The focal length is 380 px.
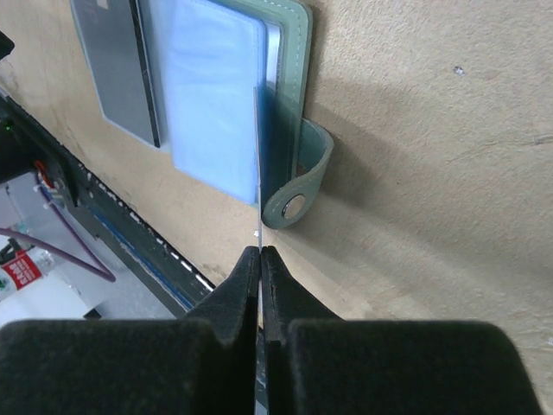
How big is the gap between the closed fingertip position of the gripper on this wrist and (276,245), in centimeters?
6.0

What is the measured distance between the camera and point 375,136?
132mm

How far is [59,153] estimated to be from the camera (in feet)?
1.267

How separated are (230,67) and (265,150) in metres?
0.034

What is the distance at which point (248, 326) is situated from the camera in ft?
0.232

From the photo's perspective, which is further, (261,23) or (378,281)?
(378,281)

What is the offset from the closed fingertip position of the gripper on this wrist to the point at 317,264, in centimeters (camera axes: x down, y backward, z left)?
(1.1, -4.3, -2.7)

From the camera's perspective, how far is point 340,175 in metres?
0.152

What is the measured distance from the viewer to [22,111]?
0.410 m

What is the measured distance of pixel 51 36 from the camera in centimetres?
26.7

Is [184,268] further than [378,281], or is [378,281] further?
[184,268]

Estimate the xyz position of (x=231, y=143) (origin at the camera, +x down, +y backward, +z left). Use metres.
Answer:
(-0.029, -0.169, 0.021)

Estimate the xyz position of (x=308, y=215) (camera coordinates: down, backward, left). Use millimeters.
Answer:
(4, -178, -15)

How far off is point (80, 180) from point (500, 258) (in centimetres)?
38.6

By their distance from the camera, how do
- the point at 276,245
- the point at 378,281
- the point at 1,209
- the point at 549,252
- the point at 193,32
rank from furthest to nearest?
the point at 1,209, the point at 276,245, the point at 378,281, the point at 193,32, the point at 549,252

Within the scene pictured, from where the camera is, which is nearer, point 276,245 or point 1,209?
point 276,245

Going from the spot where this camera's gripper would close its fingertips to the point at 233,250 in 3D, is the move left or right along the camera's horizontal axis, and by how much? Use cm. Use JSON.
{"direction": "left", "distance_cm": 2.2}

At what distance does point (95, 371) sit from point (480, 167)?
0.116 metres

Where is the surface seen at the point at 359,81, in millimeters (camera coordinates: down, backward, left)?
(-42, -126, -27)

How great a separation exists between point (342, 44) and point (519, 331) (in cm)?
11.7

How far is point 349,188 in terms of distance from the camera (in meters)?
0.153

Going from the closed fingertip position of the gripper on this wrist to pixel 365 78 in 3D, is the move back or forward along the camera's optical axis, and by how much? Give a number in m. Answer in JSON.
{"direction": "back", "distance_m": 0.025}

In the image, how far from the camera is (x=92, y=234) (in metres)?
0.452

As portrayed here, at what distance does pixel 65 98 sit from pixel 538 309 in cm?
34.8

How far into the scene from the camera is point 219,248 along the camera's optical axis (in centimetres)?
25.9

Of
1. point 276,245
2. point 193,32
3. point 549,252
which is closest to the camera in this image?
point 549,252

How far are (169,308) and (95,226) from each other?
0.133 meters
